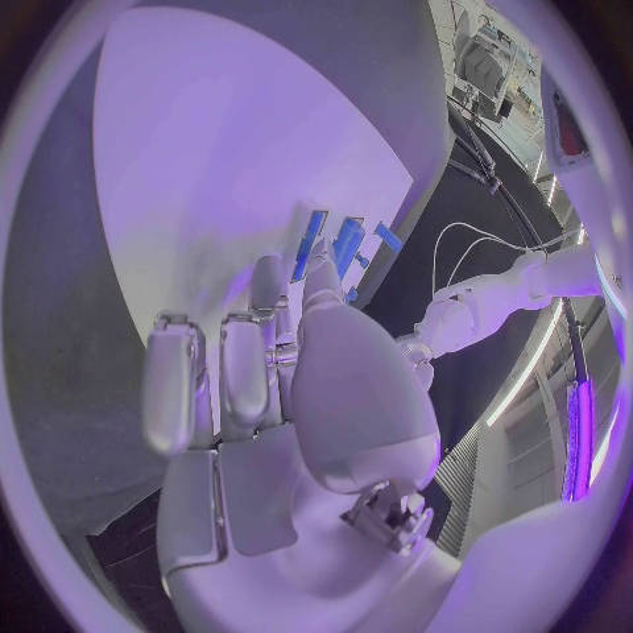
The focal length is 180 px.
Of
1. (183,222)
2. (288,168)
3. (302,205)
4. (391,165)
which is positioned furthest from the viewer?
(391,165)

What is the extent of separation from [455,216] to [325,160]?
0.72 meters

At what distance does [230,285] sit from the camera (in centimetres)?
11.5

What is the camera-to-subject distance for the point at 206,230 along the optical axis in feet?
0.26

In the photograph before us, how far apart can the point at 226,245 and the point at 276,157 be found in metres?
0.05

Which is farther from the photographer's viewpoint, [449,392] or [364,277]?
[449,392]

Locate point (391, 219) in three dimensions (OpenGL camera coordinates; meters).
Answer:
(0.154, 0.147, -0.300)

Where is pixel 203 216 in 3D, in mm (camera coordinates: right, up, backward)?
(-52, 39, -73)

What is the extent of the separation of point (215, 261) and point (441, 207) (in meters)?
0.79

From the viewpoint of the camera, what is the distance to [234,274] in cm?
11.2

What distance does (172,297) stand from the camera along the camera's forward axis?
82mm

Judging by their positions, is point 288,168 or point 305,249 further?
point 305,249

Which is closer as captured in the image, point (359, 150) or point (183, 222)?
point (183, 222)

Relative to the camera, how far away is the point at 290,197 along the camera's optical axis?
0.355 ft

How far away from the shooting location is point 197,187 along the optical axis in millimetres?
62

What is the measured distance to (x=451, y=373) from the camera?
0.74 metres

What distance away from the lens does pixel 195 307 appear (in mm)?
101

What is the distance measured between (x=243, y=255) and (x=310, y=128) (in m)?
0.08

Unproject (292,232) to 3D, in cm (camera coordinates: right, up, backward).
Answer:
(-1.4, 5.1, -13.0)

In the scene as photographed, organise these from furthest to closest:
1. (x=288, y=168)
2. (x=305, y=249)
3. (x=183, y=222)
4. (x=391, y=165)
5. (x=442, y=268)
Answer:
(x=442, y=268) → (x=391, y=165) → (x=305, y=249) → (x=288, y=168) → (x=183, y=222)

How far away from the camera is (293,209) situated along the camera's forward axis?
0.12 m

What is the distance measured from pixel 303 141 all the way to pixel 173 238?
84 millimetres

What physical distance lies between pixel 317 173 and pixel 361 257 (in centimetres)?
15.8
